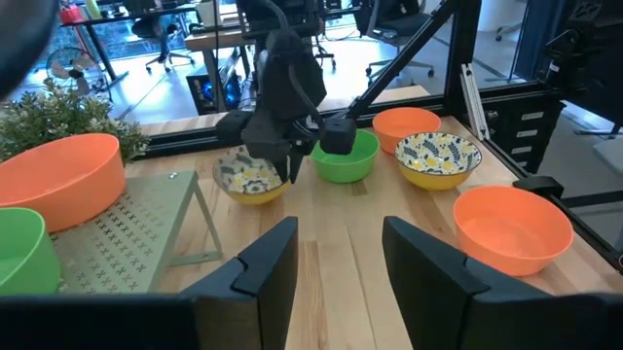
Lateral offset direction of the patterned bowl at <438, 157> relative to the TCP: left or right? right
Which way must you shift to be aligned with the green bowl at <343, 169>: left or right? right
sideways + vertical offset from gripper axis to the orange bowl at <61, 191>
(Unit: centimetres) left: 22.2 / down: 4.4
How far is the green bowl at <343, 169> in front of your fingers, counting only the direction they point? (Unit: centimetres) 36.7
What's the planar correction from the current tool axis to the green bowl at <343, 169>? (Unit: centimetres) right: 3.4 / down: 9.9
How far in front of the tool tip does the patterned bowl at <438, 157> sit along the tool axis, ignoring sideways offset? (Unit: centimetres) 39.2
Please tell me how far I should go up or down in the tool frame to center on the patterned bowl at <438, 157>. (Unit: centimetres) down: 8.5
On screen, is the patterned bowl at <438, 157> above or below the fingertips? above
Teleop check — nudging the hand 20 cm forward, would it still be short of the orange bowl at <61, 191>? no
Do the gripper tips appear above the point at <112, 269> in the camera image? yes
